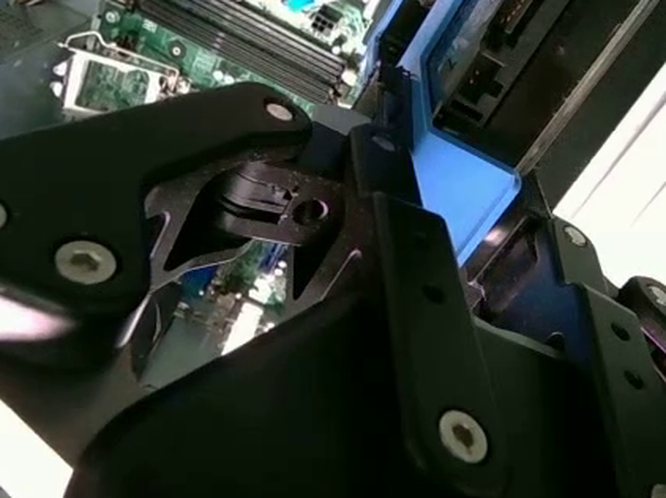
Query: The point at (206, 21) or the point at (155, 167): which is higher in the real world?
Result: the point at (155, 167)
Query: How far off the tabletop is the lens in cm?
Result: 39.1 cm
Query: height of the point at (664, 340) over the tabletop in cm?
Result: 30.4 cm
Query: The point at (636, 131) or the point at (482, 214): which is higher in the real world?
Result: the point at (482, 214)
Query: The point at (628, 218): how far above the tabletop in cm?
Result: 0.0 cm
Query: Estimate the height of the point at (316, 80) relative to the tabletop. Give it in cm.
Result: 1.8 cm
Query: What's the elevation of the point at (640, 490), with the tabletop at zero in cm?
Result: 34.5 cm
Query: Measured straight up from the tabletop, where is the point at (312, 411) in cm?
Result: 34.4 cm
